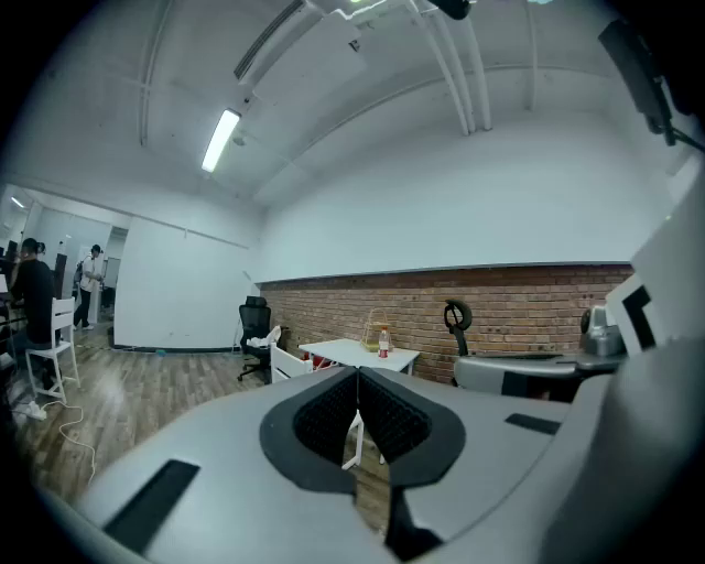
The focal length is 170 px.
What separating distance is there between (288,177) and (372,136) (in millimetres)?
1539

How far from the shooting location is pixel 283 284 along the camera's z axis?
2537mm

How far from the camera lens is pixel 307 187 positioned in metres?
2.401

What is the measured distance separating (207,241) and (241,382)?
239.1 cm

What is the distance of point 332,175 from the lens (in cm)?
208.5

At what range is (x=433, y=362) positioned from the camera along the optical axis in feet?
3.847

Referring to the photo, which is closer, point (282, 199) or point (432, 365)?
point (432, 365)

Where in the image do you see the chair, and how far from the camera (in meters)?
(288, 366), 0.682 meters

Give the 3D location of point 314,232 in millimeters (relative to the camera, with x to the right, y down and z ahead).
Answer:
(-531, -664, 2075)

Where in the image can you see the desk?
[359, 354]

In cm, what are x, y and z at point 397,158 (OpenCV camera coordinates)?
(44.3, -135.0, 150.8)

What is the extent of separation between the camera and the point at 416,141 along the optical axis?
1.389 meters

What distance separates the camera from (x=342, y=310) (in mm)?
1778

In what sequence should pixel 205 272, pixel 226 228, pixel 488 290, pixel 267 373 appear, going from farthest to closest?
pixel 226 228 → pixel 205 272 → pixel 267 373 → pixel 488 290

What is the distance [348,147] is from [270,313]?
2.629 meters

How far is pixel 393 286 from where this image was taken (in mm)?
1481

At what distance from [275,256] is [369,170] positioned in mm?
1916

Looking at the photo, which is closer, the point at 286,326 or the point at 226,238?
the point at 286,326

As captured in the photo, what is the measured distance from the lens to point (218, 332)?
243.9 centimetres
